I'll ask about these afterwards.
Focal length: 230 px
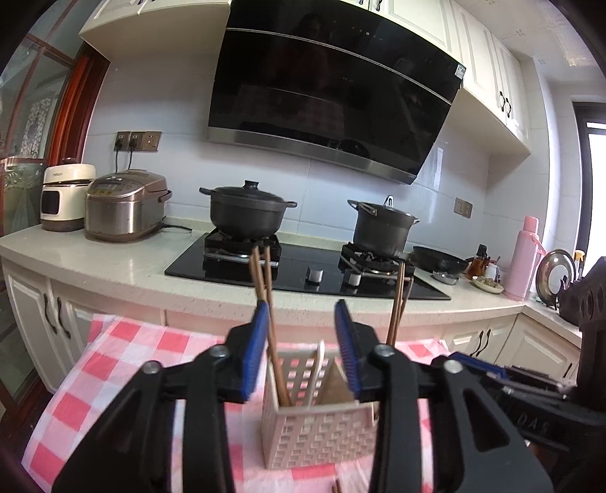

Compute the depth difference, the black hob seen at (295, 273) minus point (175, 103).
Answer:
-14.8 cm
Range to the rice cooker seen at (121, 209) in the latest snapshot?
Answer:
51.9 cm
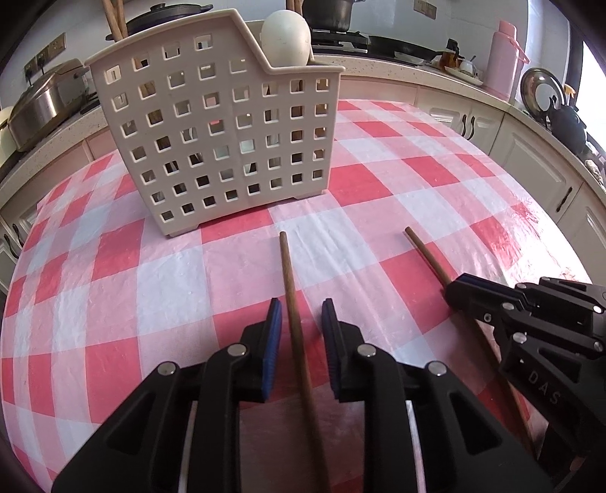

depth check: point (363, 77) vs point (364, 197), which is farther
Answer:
point (363, 77)
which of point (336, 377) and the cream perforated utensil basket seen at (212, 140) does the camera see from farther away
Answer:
the cream perforated utensil basket seen at (212, 140)
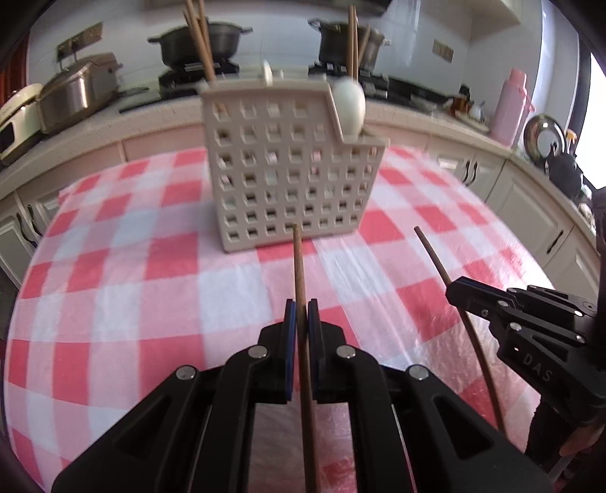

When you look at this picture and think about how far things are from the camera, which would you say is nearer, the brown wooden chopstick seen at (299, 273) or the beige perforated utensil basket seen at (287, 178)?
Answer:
the brown wooden chopstick
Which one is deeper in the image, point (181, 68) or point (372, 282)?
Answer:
point (181, 68)
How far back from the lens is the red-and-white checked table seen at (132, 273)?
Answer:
18.2 cm
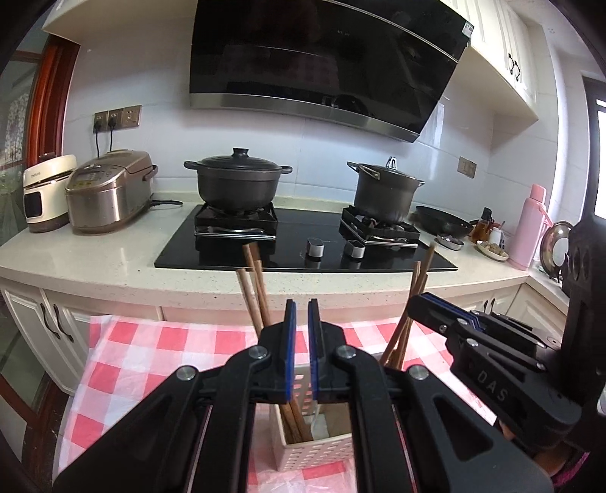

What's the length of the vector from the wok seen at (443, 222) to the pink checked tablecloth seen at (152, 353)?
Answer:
108.1 cm
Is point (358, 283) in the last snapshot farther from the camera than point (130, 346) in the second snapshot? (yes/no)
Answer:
yes
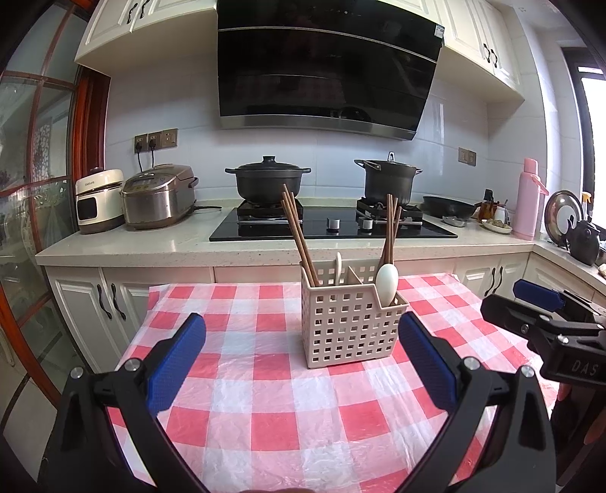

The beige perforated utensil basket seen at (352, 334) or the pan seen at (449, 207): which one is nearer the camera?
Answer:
the beige perforated utensil basket
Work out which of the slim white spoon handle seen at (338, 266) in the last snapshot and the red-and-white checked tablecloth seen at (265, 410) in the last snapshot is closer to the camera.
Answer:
the red-and-white checked tablecloth
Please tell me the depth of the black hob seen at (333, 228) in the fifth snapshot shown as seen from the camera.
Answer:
66.1 cm
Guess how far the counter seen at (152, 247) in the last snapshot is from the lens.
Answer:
54.4 cm
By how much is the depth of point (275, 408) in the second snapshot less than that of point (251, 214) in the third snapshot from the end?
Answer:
9.4 cm
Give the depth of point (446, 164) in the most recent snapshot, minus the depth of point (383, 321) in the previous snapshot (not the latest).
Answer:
62.6 cm
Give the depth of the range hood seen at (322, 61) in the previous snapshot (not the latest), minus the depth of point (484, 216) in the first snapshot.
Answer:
-64.2 cm
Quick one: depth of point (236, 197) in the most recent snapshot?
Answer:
106.7 cm
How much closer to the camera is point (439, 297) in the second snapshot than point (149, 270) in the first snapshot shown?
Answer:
30.5 cm
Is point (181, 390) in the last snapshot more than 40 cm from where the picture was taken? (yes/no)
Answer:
no
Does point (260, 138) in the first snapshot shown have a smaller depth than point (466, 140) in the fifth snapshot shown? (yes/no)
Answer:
yes
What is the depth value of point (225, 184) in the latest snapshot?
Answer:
103.9 cm
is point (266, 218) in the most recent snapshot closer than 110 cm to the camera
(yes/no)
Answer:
yes
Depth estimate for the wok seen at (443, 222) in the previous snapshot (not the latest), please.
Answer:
87.7 cm
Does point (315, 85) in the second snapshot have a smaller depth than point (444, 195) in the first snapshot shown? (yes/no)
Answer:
yes
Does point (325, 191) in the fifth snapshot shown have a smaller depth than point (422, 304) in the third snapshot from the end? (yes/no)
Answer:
no
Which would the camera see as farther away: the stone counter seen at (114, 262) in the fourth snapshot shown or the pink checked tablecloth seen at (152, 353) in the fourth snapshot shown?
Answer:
the stone counter
